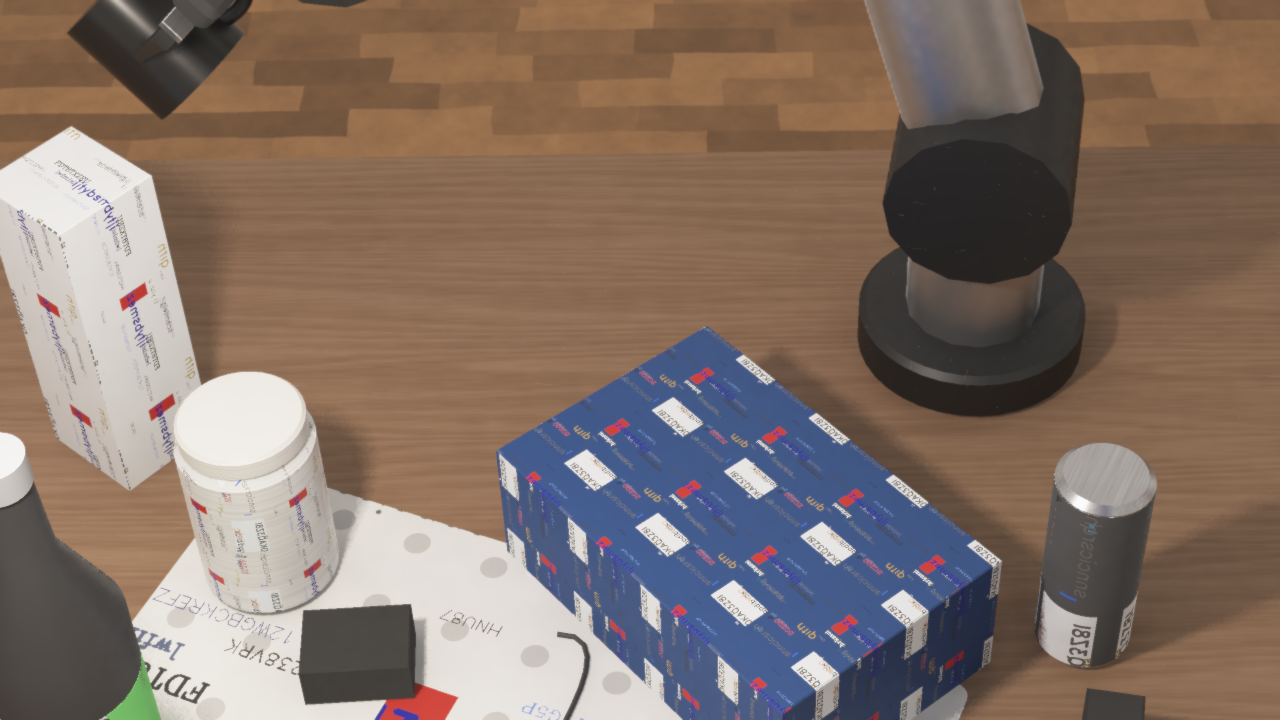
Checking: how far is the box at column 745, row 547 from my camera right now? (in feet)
4.0ft.
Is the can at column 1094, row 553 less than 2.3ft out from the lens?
No.
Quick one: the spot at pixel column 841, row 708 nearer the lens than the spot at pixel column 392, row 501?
Yes.
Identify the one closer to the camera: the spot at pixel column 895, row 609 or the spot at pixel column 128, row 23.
The spot at pixel column 895, row 609.
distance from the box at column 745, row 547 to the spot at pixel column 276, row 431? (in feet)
0.9ft.
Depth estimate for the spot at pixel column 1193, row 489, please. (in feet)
4.5ft.
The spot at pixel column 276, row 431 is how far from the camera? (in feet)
4.1ft.
